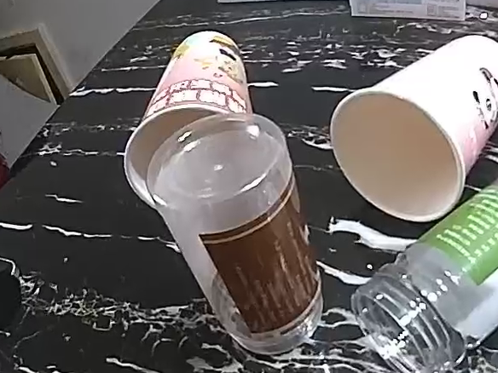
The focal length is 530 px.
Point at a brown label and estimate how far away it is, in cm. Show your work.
Pixel: (265, 261)
Endpoints: (225, 285), (308, 242)
Size in pixels = √((308 − 225)² + (285 − 242)²) = 93 px
Actual size ≈ 4.3 cm
Distance from the camera = focal length × actual size ÷ size in pixels = 530 × 4.3 ÷ 93 = 24.5 cm
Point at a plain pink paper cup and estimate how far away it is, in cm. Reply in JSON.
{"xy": [407, 138], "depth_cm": 28.7}
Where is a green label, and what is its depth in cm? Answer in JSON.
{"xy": [488, 231], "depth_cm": 23.9}
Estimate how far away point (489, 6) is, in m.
0.487
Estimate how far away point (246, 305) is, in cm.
24.3
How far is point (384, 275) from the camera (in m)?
0.246
